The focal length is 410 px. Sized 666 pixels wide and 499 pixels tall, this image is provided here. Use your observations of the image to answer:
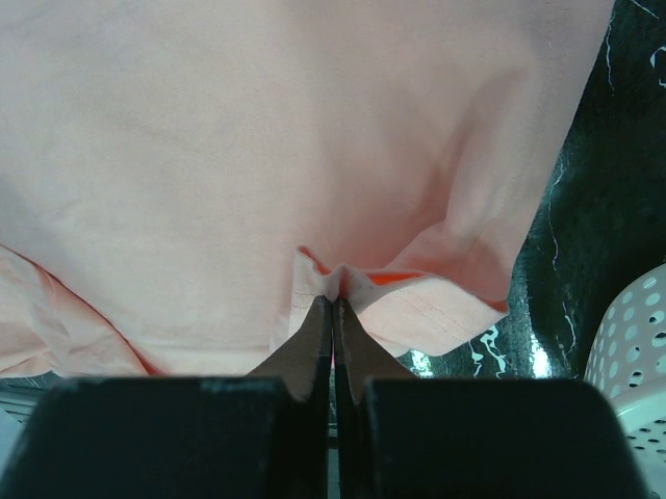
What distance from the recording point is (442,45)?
6.31 inches

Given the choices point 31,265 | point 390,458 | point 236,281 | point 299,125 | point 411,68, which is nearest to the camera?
point 390,458

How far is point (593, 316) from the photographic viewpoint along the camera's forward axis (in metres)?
0.216

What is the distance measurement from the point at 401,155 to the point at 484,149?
3.8 centimetres

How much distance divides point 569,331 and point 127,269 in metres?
0.311

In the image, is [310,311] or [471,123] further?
[471,123]

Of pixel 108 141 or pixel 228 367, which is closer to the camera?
pixel 108 141

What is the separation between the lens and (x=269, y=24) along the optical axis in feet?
0.575

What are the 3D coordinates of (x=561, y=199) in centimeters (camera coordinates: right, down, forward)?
(10.2, -2.5, 18.3)

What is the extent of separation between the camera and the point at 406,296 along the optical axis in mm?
184

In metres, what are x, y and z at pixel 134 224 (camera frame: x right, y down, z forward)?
(-0.141, -0.021, 0.282)

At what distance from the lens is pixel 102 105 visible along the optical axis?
0.748 ft

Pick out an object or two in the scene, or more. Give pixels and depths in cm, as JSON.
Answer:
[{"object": "shirt", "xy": [261, 136], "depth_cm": 21.0}]

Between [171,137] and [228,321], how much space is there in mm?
150

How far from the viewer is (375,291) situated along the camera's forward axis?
0.154m

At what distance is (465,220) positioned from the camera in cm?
19.0

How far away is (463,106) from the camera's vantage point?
172 millimetres

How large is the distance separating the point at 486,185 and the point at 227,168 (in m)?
0.138
